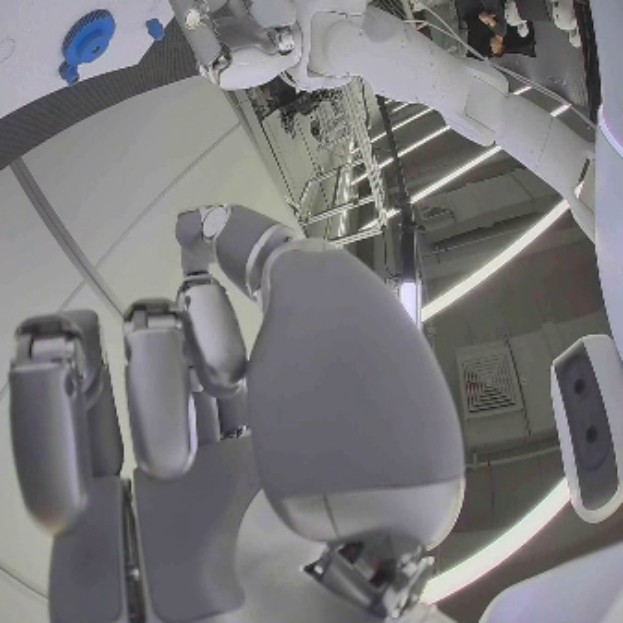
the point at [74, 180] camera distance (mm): 635
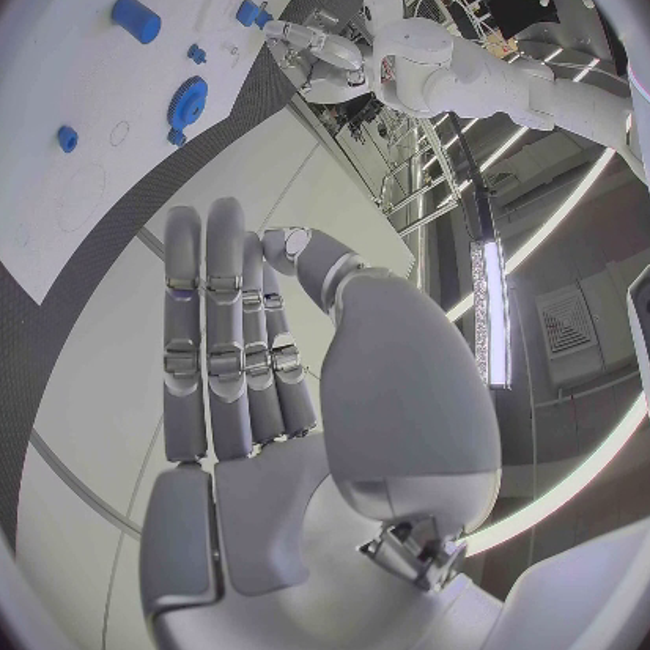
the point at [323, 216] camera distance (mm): 1426
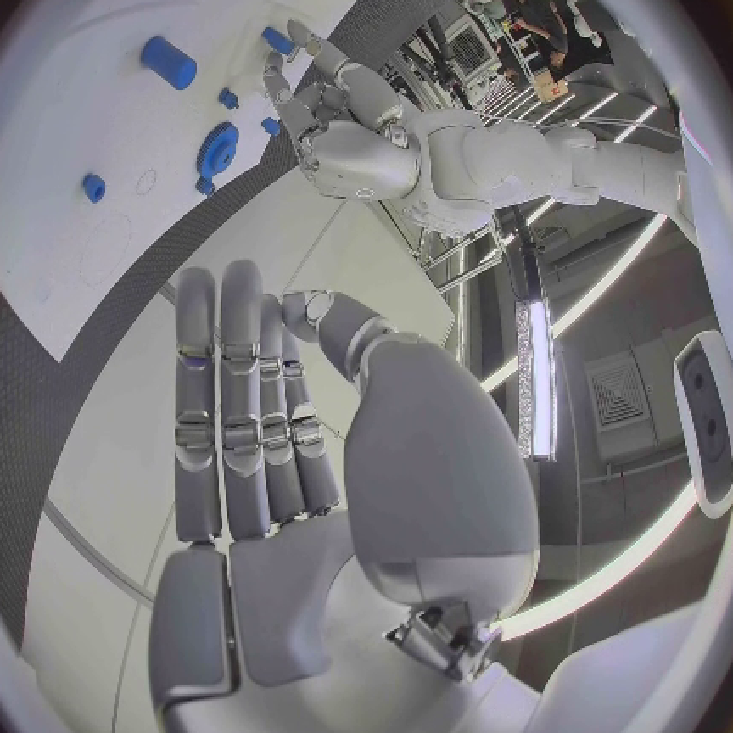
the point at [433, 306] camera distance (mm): 1824
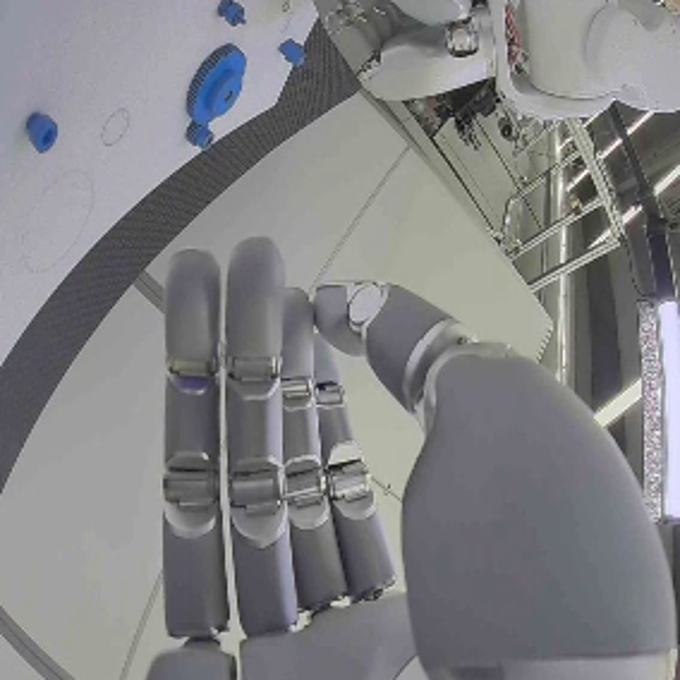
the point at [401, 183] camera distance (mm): 1490
